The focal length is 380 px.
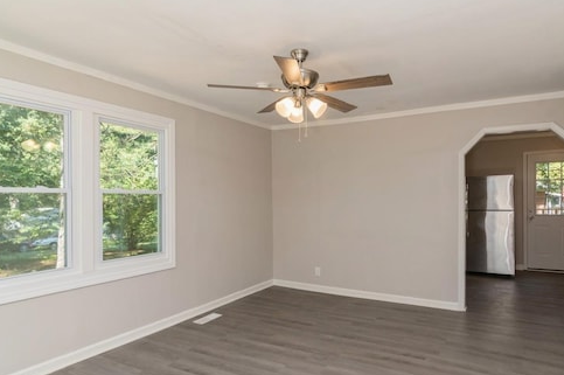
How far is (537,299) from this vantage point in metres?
4.88

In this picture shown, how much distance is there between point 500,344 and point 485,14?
2.86m

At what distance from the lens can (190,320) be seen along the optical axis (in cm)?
421

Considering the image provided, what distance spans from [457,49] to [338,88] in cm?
102

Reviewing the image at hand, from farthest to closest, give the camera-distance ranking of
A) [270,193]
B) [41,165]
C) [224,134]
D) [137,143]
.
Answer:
[270,193] → [224,134] → [137,143] → [41,165]

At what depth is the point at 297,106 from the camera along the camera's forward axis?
2803 millimetres

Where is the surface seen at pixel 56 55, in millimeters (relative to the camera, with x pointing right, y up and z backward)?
(-1767, 1032, -3055)

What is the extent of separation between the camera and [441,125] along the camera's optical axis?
183 inches

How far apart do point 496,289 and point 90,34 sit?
593 cm

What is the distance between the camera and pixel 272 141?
5.93 m

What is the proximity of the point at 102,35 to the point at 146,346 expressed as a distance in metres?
2.66

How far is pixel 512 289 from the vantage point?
5483 mm

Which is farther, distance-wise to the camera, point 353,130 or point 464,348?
point 353,130

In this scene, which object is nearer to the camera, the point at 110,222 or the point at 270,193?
the point at 110,222

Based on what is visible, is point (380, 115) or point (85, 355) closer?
point (85, 355)

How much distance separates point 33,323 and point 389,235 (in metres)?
3.95

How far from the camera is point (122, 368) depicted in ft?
10.0

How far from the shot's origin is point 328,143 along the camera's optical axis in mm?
5421

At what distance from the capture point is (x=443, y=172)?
15.2 feet

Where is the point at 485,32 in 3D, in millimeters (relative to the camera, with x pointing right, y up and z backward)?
(1376, 1047, -2556)

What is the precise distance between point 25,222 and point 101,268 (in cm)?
74

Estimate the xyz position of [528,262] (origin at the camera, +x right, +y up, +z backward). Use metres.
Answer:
(4.57, -1.39, -6.84)

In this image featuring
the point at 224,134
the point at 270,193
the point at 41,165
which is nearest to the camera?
the point at 41,165
